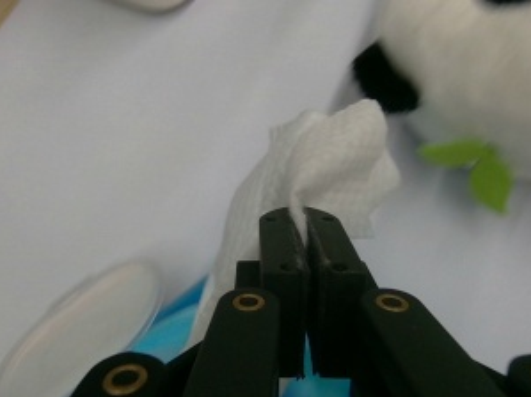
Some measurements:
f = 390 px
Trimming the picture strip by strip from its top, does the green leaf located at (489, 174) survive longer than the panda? Yes
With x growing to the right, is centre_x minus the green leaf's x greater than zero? No
